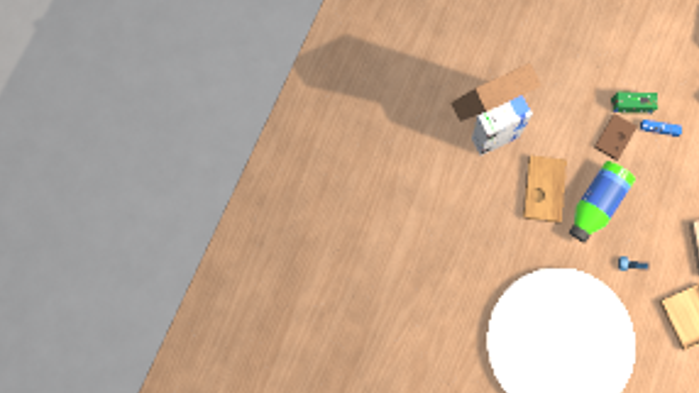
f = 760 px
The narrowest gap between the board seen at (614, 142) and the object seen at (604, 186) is 0.018 metres.
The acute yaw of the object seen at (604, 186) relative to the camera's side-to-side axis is 54°.
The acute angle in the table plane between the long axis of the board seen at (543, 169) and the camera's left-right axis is 81°.
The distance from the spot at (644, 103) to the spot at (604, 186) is 0.151 metres.
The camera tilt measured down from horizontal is 80°.
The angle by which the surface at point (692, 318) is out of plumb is 89°.
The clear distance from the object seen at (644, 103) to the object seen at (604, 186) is 0.088 metres.
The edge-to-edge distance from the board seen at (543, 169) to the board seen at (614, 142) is 0.052 metres.
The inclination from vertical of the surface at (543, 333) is 90°.
